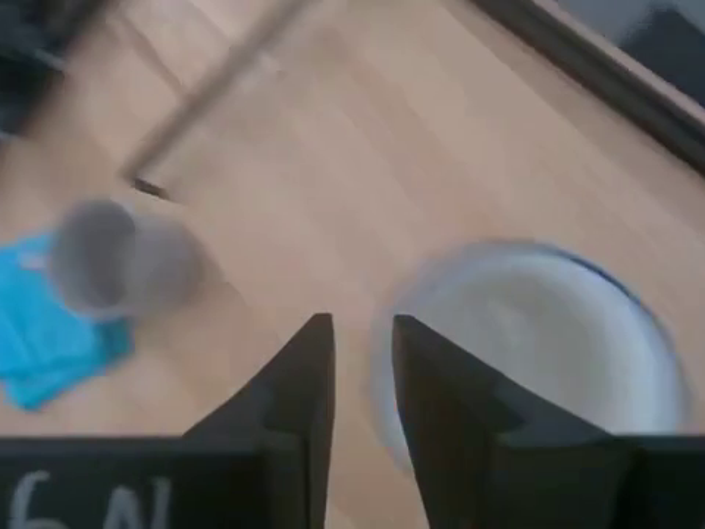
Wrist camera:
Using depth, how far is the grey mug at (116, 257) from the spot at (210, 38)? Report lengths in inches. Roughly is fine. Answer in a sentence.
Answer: Measured in 3D, the distance from the grey mug at (116, 257) to the spot at (210, 38) is 9in.
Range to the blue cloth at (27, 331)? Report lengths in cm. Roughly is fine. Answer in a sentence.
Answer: From the viewpoint of this photo, the blue cloth at (27, 331) is 49cm away.
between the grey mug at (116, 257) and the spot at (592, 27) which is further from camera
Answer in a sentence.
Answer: Out of the grey mug at (116, 257) and the spot at (592, 27), the one further from the camera is the grey mug at (116, 257).
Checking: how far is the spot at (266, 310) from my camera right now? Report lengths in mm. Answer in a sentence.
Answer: The range from the camera to the spot at (266, 310) is 279mm.
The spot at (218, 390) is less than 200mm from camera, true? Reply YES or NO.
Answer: NO
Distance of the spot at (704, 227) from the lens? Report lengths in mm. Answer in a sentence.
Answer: The distance between the lens and the spot at (704, 227) is 354mm.
